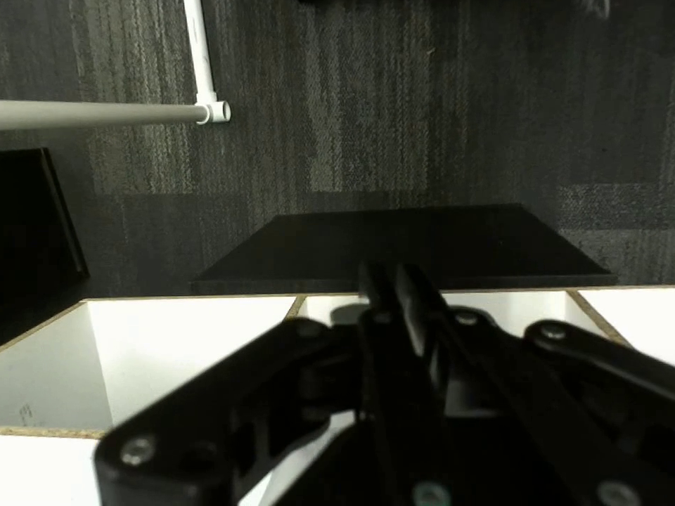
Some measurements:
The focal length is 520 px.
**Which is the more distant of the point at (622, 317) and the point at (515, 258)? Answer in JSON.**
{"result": "point at (515, 258)"}

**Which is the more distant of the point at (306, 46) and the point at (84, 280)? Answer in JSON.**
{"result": "point at (84, 280)"}

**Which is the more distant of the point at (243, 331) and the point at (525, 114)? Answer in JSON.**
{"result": "point at (525, 114)"}

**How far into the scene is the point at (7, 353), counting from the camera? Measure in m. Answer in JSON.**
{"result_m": 0.518}

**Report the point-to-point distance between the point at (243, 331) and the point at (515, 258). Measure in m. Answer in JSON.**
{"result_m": 0.358}

